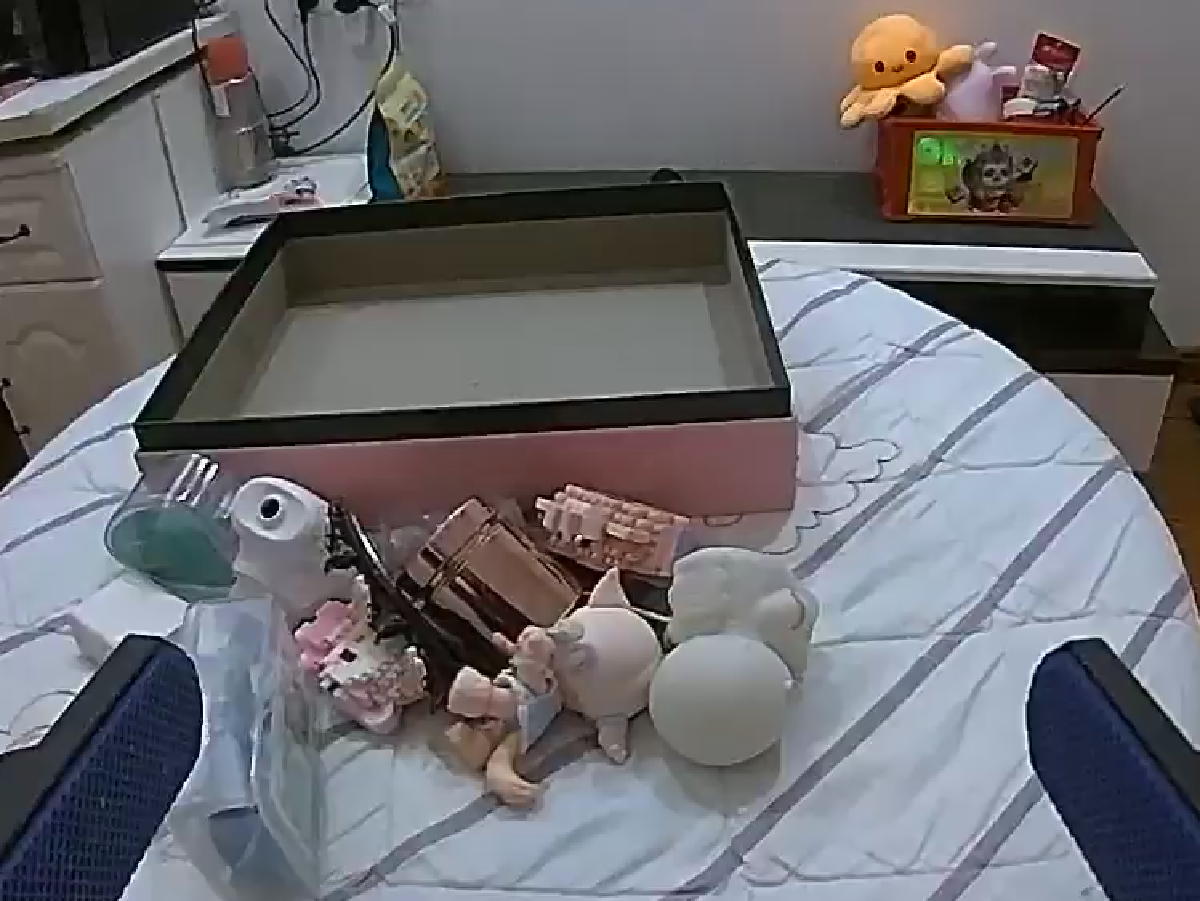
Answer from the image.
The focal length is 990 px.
<question>Jaw opening for the white plush at (721, 690)?</question>
<answer>4.2 centimeters</answer>
<question>Which has more distance from the camera: the white plush at (721, 690) or the pink box?</question>
<answer>The pink box</answer>
